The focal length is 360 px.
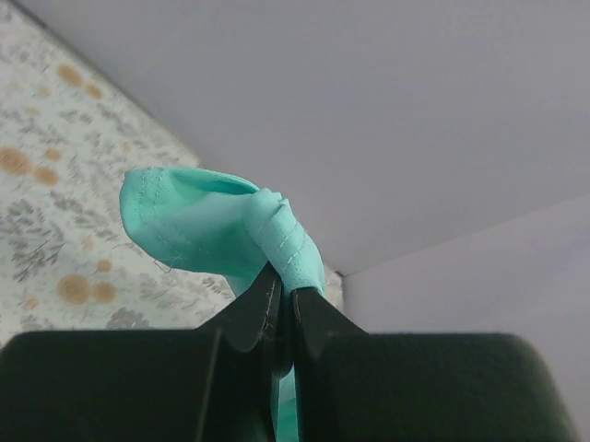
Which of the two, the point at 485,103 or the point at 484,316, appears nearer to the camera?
the point at 485,103

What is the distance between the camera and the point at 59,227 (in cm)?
47.4

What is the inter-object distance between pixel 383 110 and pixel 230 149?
12.88 inches

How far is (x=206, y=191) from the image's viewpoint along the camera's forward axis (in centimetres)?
18.4

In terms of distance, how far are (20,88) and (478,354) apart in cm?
64.7

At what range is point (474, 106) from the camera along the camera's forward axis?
68.7 cm

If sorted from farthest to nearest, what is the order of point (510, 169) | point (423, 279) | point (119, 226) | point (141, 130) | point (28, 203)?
point (423, 279) → point (510, 169) → point (141, 130) → point (119, 226) → point (28, 203)

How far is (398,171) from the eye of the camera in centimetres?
81.9

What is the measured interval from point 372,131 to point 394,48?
0.168 meters

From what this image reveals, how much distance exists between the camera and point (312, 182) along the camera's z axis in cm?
84.9

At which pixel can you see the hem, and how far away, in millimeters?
(222,230), 170 millimeters

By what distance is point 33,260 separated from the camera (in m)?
0.433

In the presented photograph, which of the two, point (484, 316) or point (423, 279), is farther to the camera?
point (423, 279)

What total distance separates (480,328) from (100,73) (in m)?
0.969

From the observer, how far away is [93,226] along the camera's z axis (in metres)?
0.514

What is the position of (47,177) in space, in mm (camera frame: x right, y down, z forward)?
(-327, -64, 486)

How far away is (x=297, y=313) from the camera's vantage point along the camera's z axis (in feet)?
0.290

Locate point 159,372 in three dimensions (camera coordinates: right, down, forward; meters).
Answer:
(-0.011, 0.013, 0.030)
